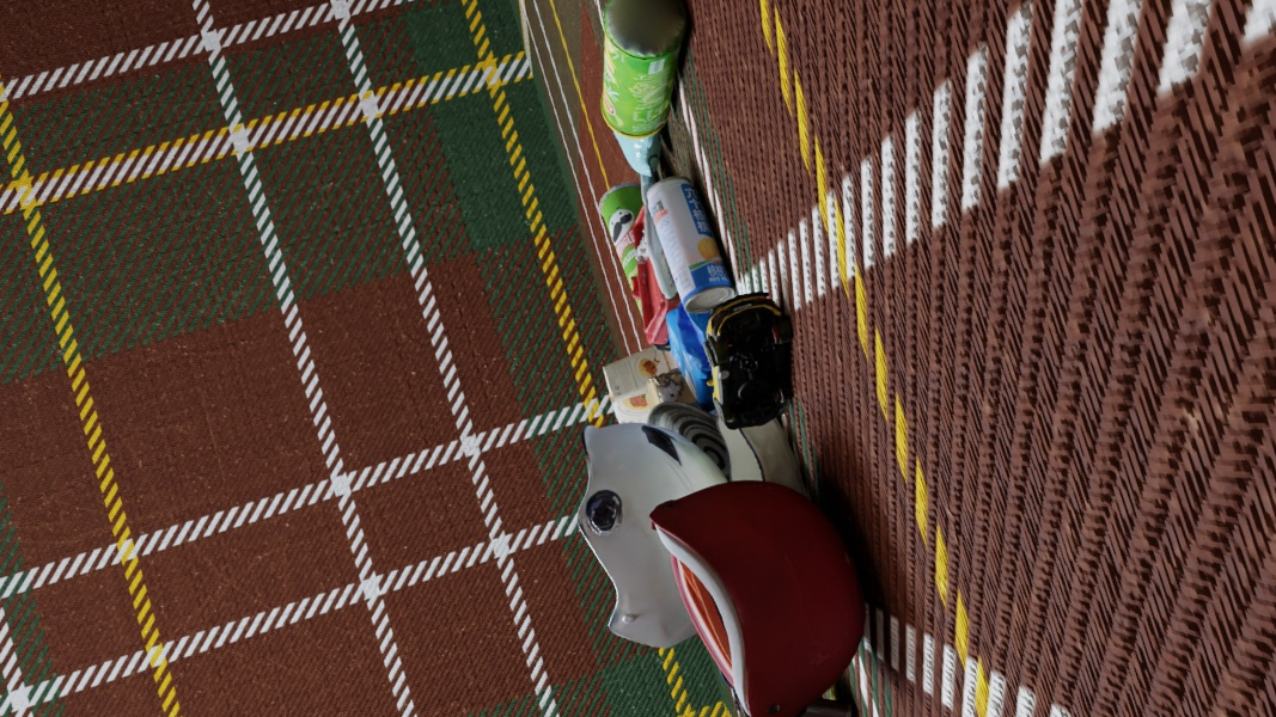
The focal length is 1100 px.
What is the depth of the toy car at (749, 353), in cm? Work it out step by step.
Edge pixels: (742, 294), (762, 425)
Real size ≈ 11.3 cm
Size in pixels = √((762 - 742)² + (425 - 294)²) = 133 px
Depth = focal length · real size / size in pixels = 1100 · 11.3 / 133 = 93.5 cm
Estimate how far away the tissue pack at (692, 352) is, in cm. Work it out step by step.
Edge pixels: (677, 305), (713, 412)
Real size ≈ 12.5 cm
Size in pixels = √((713 - 677)² + (412 - 305)²) = 113 px
Depth = focal length · real size / size in pixels = 1100 · 12.5 / 113 = 121.7 cm
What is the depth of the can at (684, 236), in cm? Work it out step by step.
Edge pixels: (663, 179), (713, 308)
Real size ≈ 14.0 cm
Size in pixels = √((713 - 663)² + (308 - 179)²) = 138 px
Depth = focal length · real size / size in pixels = 1100 · 14.0 / 138 = 111.6 cm
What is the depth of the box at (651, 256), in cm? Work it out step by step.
Edge pixels: (644, 180), (660, 346)
Real size ≈ 19.5 cm
Size in pixels = √((660 - 644)² + (346 - 180)²) = 167 px
Depth = focal length · real size / size in pixels = 1100 · 19.5 / 167 = 128.4 cm
